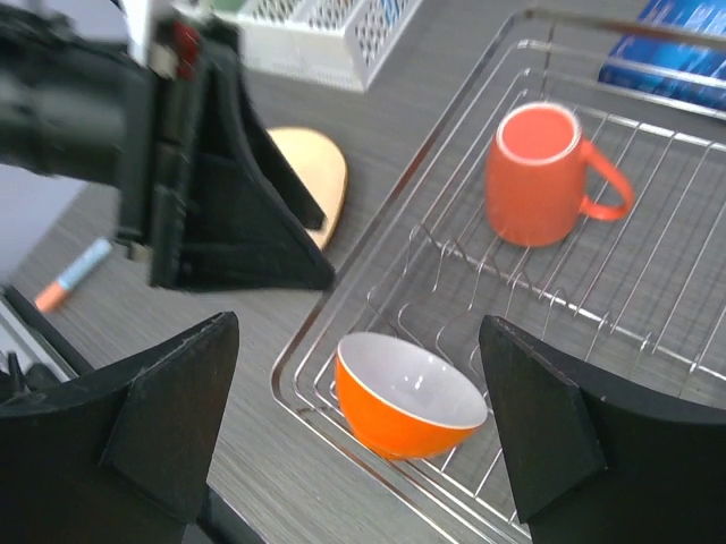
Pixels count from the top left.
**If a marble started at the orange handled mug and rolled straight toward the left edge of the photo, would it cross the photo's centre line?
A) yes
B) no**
A

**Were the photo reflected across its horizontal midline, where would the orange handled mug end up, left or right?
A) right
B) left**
A

